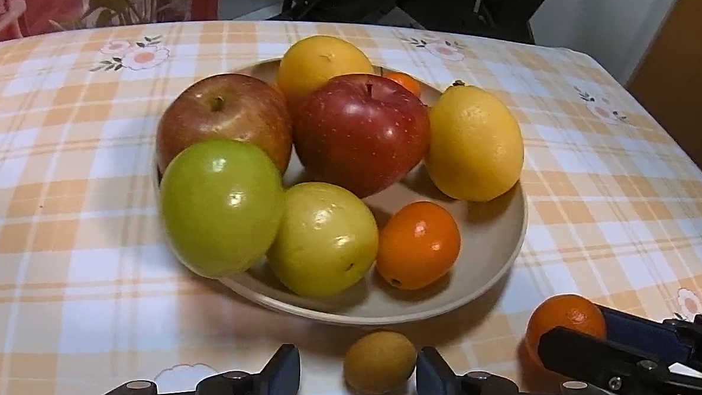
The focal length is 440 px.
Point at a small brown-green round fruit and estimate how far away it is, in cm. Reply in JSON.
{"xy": [382, 359], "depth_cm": 16.3}
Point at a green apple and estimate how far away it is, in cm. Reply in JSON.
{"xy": [221, 190], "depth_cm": 13.9}
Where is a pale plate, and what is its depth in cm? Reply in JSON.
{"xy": [490, 228], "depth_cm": 23.0}
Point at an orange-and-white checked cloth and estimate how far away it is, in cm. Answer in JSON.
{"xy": [40, 287], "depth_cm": 17.1}
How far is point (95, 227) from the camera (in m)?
0.198
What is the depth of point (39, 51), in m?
0.288
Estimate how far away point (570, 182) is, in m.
0.295
